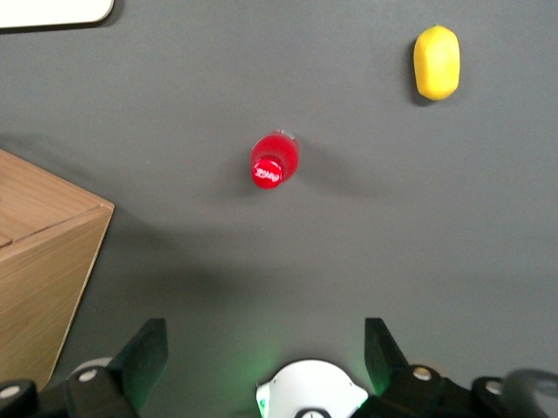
In cm, what are the coordinates of the bottle in a camera-aligned frame (x forward, y left, z up) whose origin is the gripper's fingertip point? -> [13.8, -0.2, 9.9]
hey, could you tell me where the lemon is compared to the gripper's fingertips? i'd like x, y, z in cm, with the camera's axes being x forward, y left, z up. -> [22.3, -18.5, 23.8]
